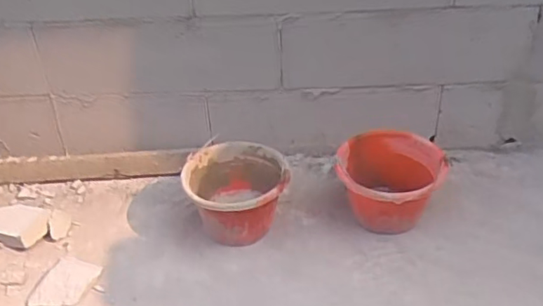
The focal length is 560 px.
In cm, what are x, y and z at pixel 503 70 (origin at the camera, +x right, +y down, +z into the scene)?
(55.5, -19.7, 134.5)

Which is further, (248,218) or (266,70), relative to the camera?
(266,70)

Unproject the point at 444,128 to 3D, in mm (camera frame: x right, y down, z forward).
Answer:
(447, -63, 1453)

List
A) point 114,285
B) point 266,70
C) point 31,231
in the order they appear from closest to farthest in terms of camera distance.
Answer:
point 114,285 → point 31,231 → point 266,70

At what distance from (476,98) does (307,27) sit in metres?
0.462

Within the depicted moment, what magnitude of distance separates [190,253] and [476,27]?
0.816m

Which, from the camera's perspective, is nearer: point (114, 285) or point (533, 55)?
point (114, 285)

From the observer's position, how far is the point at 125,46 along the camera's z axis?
134.6 cm

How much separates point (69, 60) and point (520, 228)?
45.40 inches

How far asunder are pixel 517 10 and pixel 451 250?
21.51 inches

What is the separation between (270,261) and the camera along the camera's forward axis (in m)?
1.250

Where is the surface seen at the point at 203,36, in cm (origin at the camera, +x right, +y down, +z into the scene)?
(-16.2, -27.5, 133.2)

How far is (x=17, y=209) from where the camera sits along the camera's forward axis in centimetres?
135.0

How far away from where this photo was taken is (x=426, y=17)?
1.222 metres

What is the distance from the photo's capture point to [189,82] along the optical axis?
1417mm

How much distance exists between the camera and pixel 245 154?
4.384 ft

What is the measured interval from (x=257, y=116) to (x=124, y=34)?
391 millimetres

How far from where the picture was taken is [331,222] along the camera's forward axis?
1.356m

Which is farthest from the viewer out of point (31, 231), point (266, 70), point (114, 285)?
point (266, 70)

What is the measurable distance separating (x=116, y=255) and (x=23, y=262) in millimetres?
210

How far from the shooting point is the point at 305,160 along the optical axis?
1.506 meters

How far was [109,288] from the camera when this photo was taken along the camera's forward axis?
3.841 ft

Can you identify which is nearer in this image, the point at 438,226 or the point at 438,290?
the point at 438,290
